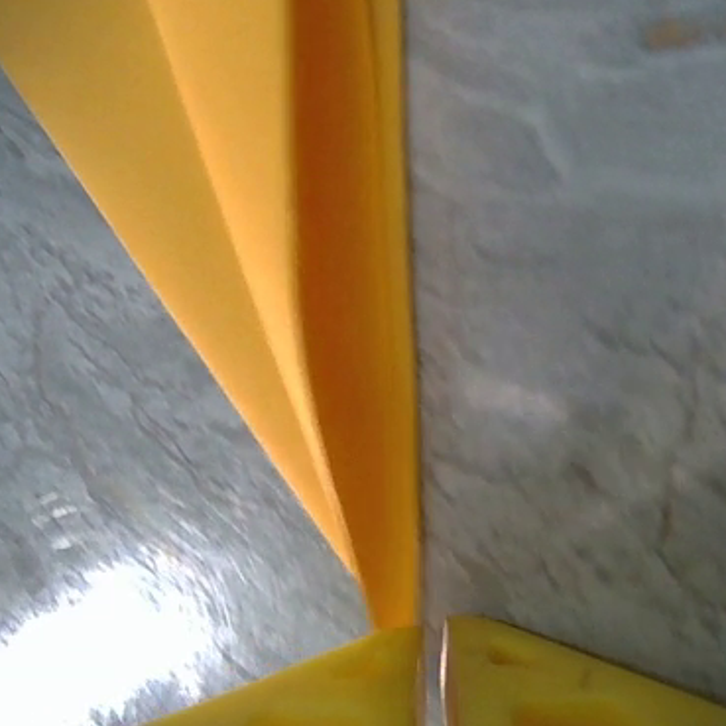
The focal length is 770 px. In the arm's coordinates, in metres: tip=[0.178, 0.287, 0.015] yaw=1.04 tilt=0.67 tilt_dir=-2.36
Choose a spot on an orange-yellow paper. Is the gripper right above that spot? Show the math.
Orange-yellow paper: at (199, 44)
Going straight down, the gripper lands at: (450, 650)
Offset right in the picture ≈ -0.032 m
Offset up in the picture ≈ 0.072 m
Picture right, in the arm's axes = (cos(yaw), sin(yaw)) = (cos(1.04), sin(1.04)) = (0.506, 0.862)
Picture up, in the arm's axes = (-sin(yaw), cos(yaw)) = (-0.862, 0.506)
Move = offset right * picture right + offset up * picture up = -0.032 * (0.506, 0.862) + 0.072 * (-0.862, 0.506) = (-0.078, 0.009) m
Goal = tip + move = (0.178, 0.287) + (-0.078, 0.009) = (0.100, 0.296) m
Distance to move = sqrt((-0.078)^2 + 0.009^2) = 0.079 m
Lined up (within 0.02 m)? 0.079 >= 0.02, so no
